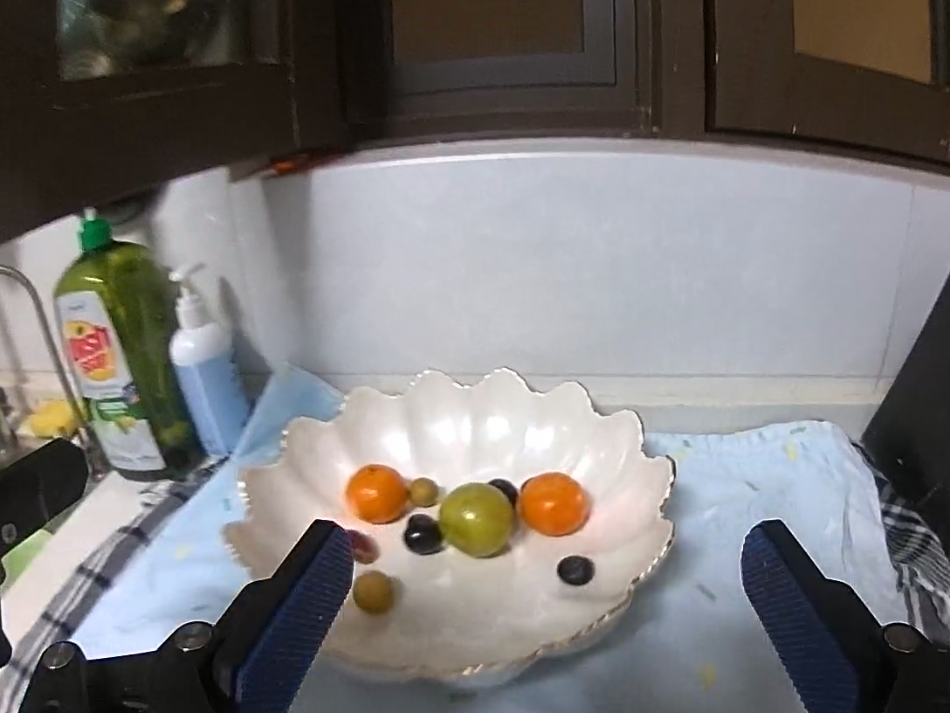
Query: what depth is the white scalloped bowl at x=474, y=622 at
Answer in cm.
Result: ~29.4 cm
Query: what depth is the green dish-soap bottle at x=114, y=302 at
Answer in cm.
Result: ~33.8 cm
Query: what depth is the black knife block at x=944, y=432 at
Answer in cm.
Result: ~30.7 cm
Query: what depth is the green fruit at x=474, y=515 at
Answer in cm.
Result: ~32.9 cm
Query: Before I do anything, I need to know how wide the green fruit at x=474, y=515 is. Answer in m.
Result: ~0.049 m
